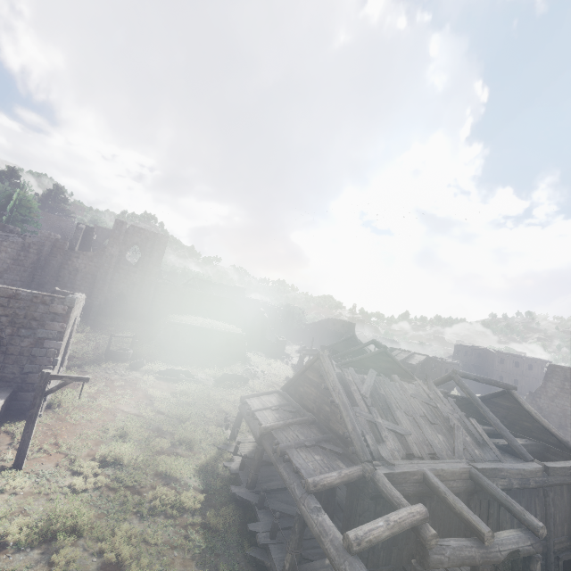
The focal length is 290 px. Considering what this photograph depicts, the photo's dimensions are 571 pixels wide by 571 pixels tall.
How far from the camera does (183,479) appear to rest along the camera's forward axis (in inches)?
490

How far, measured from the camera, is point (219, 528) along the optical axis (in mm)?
10406

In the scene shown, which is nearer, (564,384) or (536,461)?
(536,461)

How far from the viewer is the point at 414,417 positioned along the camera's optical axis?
13047mm

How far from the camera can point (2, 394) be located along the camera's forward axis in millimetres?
12344

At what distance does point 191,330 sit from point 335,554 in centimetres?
2488

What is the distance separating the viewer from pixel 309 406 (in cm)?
1457

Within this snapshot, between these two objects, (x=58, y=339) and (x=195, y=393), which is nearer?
(x=58, y=339)

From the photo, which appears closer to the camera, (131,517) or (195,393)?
(131,517)

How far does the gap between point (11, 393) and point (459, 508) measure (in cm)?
1835

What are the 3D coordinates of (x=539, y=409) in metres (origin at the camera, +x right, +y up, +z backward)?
(28.70, -14.07, -32.28)

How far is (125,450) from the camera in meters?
12.6

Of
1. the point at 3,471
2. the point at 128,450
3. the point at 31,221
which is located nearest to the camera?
the point at 3,471

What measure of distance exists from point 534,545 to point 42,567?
13666 mm

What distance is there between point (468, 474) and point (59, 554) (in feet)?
43.8

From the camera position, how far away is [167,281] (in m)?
65.3

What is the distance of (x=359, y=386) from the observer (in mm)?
13570

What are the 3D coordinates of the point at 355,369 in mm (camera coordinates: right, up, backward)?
(6761, -8140, -27562)

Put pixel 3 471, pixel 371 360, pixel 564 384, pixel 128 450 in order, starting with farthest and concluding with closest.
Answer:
pixel 564 384 > pixel 371 360 > pixel 128 450 > pixel 3 471

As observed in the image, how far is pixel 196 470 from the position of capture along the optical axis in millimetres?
13406

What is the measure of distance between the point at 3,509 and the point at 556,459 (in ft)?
79.9

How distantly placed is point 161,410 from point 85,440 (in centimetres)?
530

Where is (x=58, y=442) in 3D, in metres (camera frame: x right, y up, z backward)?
(-9.76, -6.77, -12.27)
